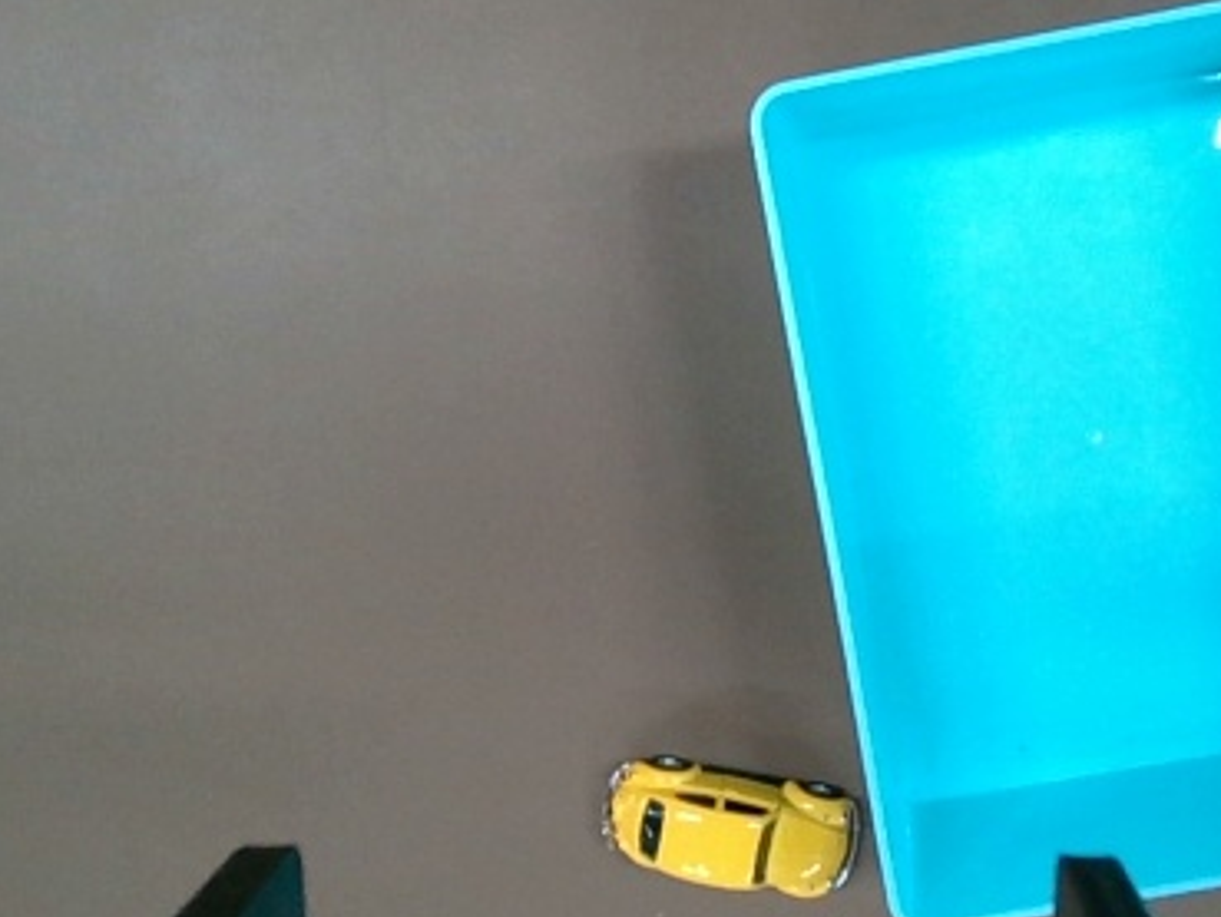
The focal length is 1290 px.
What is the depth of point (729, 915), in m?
0.589
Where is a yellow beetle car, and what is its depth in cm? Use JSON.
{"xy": [683, 819], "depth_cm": 55.2}
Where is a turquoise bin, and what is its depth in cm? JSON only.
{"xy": [1123, 283], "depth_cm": 55.1}
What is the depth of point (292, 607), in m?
0.580
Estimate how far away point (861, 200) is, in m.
0.552
